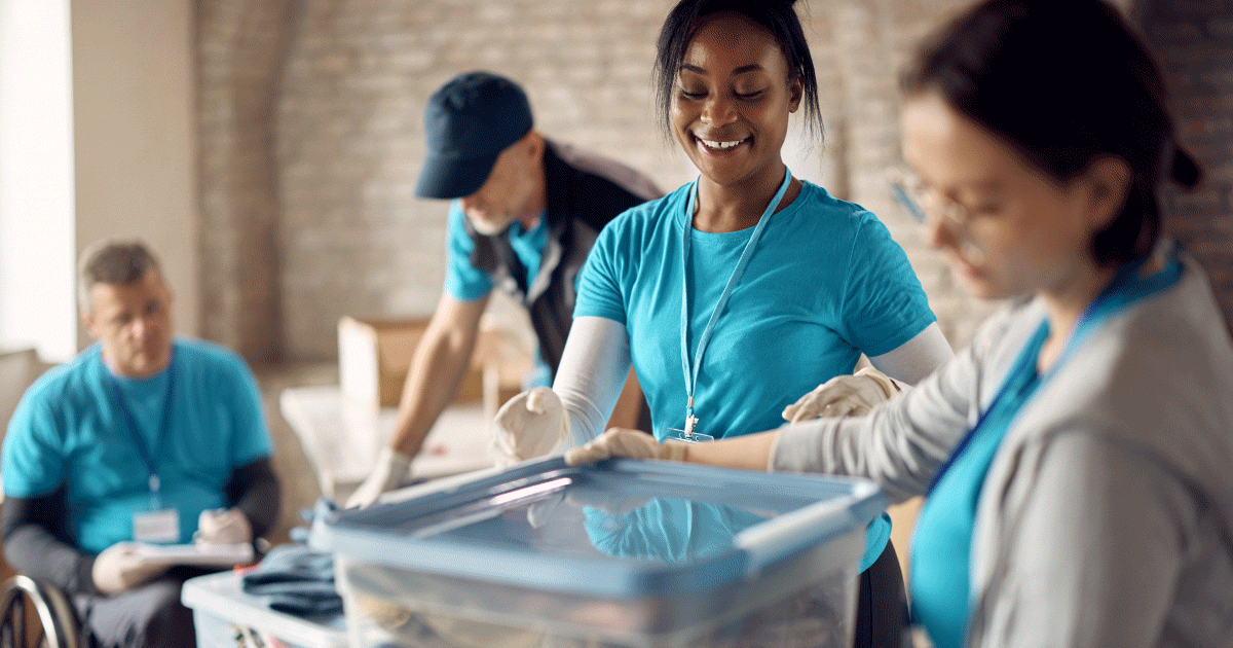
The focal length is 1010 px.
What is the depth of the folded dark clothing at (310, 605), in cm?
149.3
